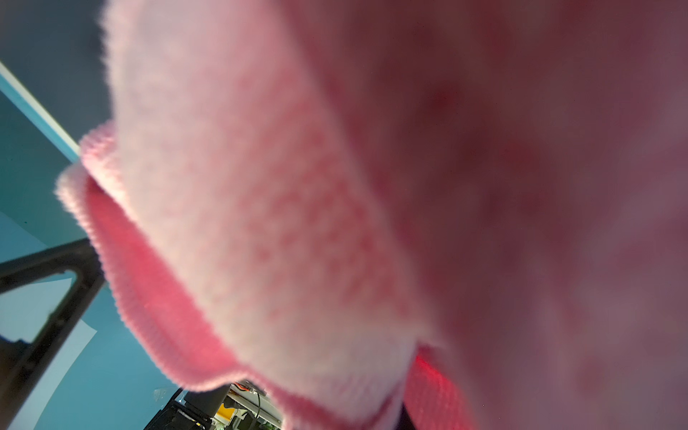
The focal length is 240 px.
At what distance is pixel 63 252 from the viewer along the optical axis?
8.3 centimetres

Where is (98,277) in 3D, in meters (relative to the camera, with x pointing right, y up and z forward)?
(-0.087, -0.022, 0.086)

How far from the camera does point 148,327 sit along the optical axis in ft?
0.240

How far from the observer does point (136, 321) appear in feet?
0.236

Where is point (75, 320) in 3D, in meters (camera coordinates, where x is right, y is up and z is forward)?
(-0.091, -0.035, 0.082)

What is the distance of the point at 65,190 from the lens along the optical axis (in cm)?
6.7

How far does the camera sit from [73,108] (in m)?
0.094

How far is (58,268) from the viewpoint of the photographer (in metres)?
0.083

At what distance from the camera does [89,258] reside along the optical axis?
85 millimetres

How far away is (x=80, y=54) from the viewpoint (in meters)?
0.077

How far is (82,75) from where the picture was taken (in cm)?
8.2
